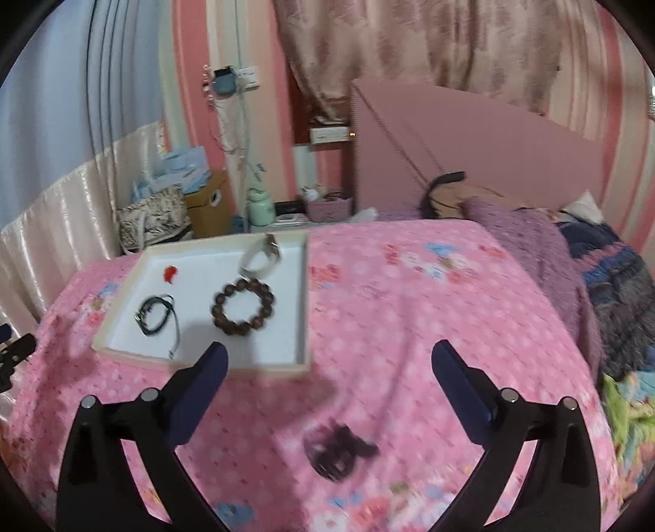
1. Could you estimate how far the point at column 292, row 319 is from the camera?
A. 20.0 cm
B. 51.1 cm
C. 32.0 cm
C.
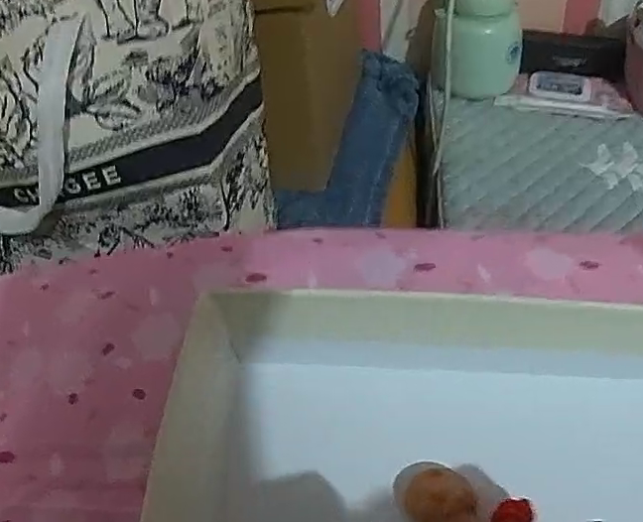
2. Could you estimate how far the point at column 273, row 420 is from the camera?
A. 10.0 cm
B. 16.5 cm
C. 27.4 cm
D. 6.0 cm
B.
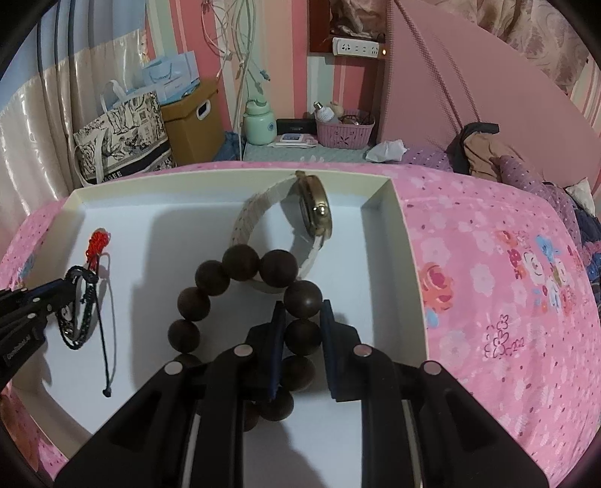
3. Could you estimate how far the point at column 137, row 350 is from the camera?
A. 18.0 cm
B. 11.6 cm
B.
